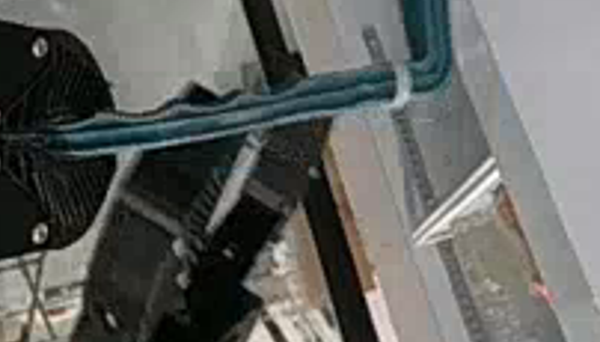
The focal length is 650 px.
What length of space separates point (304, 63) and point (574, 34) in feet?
1.81

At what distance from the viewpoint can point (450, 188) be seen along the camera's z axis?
2.439 ft

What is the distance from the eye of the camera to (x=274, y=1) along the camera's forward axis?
0.84m

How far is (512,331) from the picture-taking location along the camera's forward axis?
665 millimetres

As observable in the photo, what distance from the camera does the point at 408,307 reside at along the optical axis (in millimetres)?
736

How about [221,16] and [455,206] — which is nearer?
[455,206]

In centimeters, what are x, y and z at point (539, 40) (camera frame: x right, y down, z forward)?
(10.9, -5.9, 28.6)

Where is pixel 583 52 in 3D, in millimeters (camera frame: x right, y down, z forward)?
(128, -54, 283)

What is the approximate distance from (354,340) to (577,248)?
48.2 cm

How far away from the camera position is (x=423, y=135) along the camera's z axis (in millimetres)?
769

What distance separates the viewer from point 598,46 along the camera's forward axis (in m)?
0.28

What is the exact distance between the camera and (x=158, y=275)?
227 millimetres

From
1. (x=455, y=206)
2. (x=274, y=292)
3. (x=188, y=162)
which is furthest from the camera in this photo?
(x=274, y=292)

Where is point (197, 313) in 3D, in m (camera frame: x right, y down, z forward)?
(-0.044, 0.062, 0.285)

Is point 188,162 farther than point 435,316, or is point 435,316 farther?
point 435,316

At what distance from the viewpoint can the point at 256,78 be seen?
0.82m

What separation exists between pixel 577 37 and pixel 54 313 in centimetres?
63.8

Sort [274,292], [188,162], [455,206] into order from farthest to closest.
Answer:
[274,292], [455,206], [188,162]

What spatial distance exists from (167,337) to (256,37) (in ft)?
1.98

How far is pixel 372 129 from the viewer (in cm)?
78.5

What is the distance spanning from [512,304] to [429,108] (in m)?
0.25

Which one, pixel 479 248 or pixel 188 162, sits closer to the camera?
pixel 188 162

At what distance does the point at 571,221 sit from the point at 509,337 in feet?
1.46
